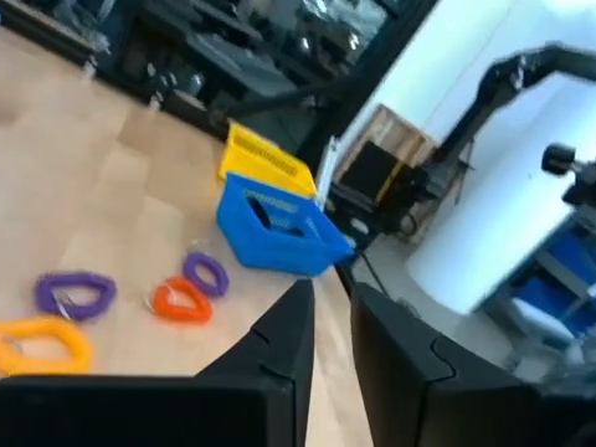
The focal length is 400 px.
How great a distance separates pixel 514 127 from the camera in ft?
7.270

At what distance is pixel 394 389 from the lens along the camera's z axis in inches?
2.81

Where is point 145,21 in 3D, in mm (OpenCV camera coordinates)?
(-232, -307, 611)

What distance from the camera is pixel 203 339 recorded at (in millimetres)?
300

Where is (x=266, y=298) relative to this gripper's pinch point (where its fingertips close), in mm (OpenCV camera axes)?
(-39, 52, 284)

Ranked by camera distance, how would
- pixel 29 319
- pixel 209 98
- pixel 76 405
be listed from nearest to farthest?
pixel 76 405
pixel 29 319
pixel 209 98

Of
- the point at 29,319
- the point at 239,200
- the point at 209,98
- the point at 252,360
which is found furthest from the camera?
the point at 209,98

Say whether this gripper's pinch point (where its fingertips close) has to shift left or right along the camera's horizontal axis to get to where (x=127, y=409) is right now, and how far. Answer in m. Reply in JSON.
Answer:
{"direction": "left", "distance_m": 0.023}

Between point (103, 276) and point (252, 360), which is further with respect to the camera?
point (103, 276)

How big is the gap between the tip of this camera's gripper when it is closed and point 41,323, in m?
0.201

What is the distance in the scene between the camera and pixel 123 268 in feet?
1.017

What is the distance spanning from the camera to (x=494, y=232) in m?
2.247

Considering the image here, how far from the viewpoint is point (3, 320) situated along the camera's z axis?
221 mm

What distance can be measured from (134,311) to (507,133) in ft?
7.852

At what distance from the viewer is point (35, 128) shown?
15.56 inches

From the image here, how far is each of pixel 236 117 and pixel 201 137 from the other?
88 mm

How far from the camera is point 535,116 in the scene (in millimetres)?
2158

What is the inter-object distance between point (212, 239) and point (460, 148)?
615mm

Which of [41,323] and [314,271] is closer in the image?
[41,323]

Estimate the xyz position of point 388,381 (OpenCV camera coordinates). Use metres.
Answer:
(0.017, 0.029, 0.074)

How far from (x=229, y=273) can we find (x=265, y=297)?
4.2 centimetres

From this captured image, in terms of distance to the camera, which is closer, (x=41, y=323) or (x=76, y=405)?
(x=76, y=405)

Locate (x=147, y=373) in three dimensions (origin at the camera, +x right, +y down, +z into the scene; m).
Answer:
(-0.095, 0.094, 0.249)

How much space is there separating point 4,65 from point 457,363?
0.584 meters

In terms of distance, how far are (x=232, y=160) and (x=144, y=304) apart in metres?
0.339

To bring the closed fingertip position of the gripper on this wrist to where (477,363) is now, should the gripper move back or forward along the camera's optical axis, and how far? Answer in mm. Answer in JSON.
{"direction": "back", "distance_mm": 45}

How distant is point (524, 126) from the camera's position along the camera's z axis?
2.188 metres
